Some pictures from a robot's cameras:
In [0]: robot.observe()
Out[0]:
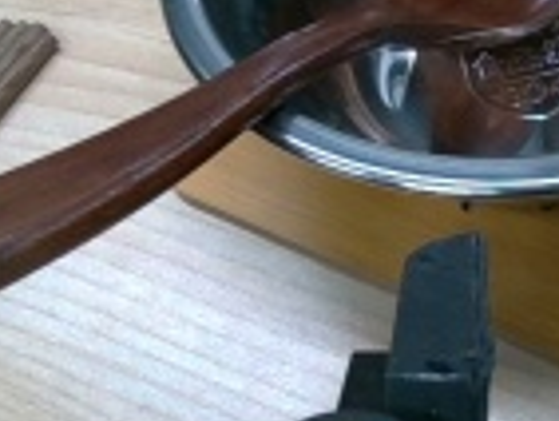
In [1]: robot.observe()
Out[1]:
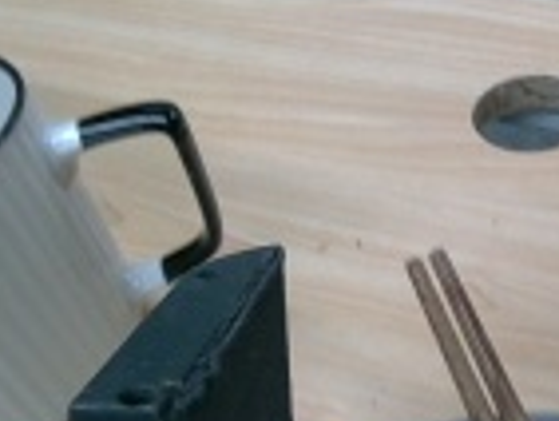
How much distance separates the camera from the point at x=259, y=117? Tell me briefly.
Looks like 38.5 centimetres.
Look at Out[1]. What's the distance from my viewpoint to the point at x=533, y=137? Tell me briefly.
That's 33.4 centimetres.
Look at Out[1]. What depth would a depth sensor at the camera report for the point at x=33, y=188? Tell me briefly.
25.1 centimetres.
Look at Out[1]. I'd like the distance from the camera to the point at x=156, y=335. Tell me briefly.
Around 8.2 centimetres.
